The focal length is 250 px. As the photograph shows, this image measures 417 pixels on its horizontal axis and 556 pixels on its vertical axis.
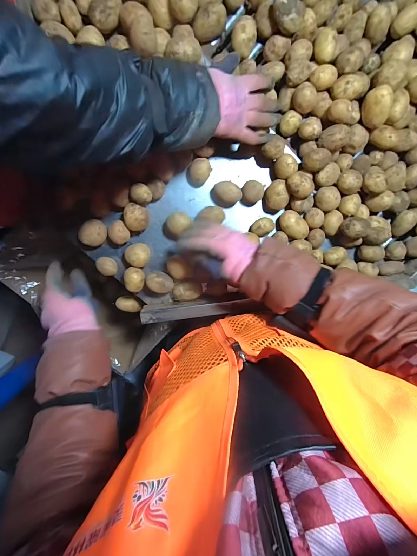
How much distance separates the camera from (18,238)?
0.559m

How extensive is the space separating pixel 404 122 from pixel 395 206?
0.493 feet

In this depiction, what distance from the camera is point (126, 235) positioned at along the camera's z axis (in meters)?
0.490

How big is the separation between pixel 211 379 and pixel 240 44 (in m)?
0.538

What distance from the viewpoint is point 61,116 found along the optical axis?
0.216 metres

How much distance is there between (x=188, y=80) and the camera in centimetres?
31.6

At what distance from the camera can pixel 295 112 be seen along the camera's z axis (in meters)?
0.446

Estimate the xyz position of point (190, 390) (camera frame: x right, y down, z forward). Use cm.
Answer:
(-1.8, 10.8, 24.1)

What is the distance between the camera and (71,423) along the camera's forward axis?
0.328 m

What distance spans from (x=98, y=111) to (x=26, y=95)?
0.063 meters

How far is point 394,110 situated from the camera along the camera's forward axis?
429 mm

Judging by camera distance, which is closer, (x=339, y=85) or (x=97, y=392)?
(x=97, y=392)

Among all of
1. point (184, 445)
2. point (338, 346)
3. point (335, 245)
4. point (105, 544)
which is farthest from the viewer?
point (335, 245)

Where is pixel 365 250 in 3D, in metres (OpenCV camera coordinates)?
(0.322, -0.057, 0.512)

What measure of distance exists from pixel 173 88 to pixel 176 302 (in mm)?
362

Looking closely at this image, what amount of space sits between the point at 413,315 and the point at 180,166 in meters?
0.429

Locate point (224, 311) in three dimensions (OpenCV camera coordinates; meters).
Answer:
(0.033, 0.068, 0.498)

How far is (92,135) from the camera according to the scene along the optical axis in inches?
10.03

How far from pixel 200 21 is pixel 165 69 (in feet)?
0.719

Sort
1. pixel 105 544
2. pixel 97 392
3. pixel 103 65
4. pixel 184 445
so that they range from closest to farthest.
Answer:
pixel 105 544 → pixel 184 445 → pixel 103 65 → pixel 97 392

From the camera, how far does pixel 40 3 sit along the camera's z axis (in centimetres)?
40.8

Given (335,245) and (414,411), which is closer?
(414,411)

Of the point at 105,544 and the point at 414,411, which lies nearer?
the point at 105,544
